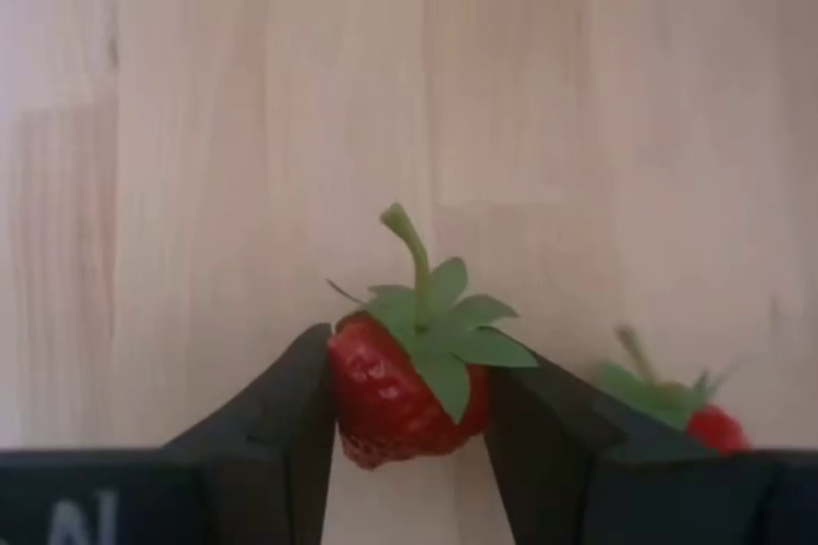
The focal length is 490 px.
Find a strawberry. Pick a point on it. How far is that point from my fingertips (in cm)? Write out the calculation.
Where the fingertips would meet: at (412, 355), depth ≈ 10.9 cm
Strawberry: at (415, 342), depth ≈ 9.2 cm
Forward = object depth - fingertip depth = 9.2 - 10.9 = -1.7 cm
Right of the fingertips ≈ -0.1 cm
Down from the fingertips ≈ -0.5 cm
Distance = √(forward² + right² + down²) = √((-1.7)² + (-0.1)² + (-0.5)²) = 1.8 cm
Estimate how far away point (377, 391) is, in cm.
8.6
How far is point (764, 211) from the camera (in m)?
0.125
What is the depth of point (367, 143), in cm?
13.9
